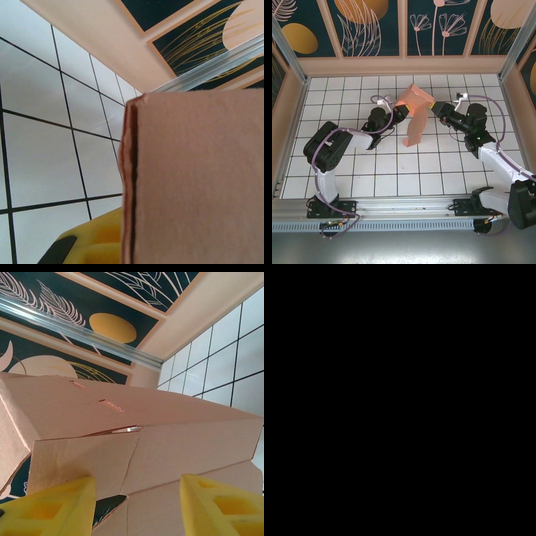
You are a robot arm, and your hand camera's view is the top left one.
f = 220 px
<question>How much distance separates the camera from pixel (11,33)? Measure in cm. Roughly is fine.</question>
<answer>Pixel (11,33) sits about 29 cm away.</answer>
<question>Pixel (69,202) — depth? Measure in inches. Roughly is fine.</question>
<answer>About 10 in from the camera.</answer>
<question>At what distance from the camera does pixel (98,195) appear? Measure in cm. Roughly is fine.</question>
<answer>30 cm, roughly.</answer>
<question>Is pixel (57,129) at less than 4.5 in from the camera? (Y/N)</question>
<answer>N</answer>
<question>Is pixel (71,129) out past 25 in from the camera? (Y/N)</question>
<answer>N</answer>
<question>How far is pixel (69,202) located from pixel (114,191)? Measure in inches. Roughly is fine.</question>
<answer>Around 4 in, point to point.</answer>
